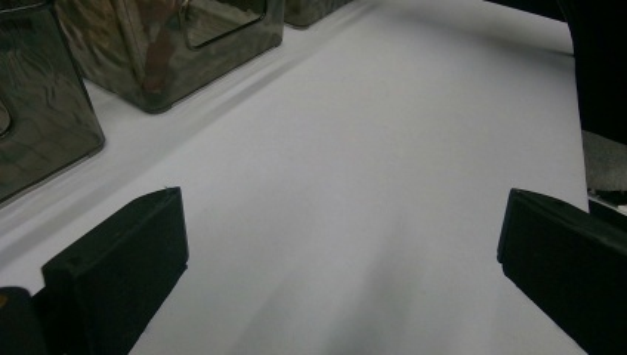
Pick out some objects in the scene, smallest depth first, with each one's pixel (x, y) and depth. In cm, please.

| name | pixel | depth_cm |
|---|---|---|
| clear plastic container | [49, 123] | 15.0 |
| clear plastic container | [151, 53] | 18.4 |

